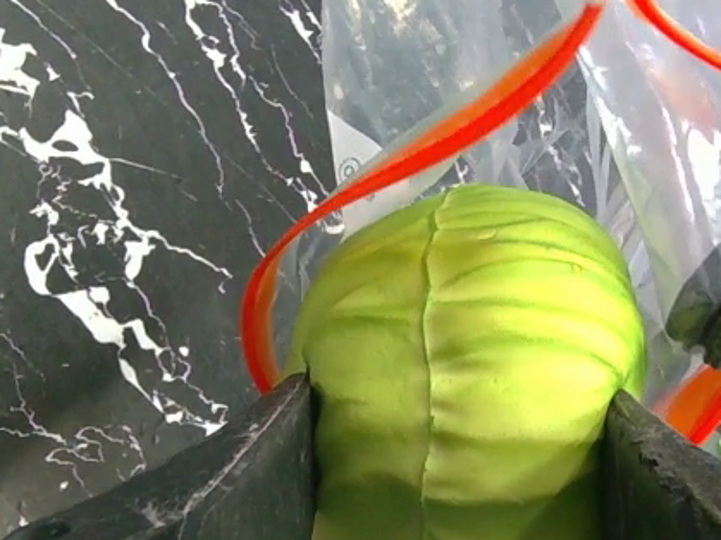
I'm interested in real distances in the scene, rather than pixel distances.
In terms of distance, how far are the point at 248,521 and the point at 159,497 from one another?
0.046 feet

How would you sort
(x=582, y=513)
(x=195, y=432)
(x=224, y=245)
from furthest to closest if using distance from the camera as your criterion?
(x=224, y=245) → (x=195, y=432) → (x=582, y=513)

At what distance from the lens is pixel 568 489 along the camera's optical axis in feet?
0.384

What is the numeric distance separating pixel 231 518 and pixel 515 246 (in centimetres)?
6.5

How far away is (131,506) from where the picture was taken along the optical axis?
8.6cm

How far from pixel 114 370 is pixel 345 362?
206mm

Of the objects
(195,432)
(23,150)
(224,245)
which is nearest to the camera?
(23,150)

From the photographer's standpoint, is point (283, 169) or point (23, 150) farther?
point (283, 169)

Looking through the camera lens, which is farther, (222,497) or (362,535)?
(362,535)

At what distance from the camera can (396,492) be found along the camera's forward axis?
0.390 ft

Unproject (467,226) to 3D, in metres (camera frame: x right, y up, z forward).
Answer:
(0.019, 0.008, 0.133)

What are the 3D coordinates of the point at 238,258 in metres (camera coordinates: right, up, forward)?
(-0.056, 0.005, 0.362)

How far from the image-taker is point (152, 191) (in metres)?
0.336

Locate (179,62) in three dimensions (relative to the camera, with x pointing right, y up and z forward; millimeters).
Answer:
(-80, 94, 357)

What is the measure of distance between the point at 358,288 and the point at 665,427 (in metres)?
0.057

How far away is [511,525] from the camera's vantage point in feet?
0.381

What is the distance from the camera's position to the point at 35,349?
28.9cm

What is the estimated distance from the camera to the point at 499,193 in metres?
0.142

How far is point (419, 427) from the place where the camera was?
0.386ft

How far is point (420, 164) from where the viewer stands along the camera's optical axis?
14.5cm

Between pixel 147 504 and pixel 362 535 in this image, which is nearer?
pixel 147 504

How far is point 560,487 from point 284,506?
0.044 metres

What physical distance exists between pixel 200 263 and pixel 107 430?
0.083m
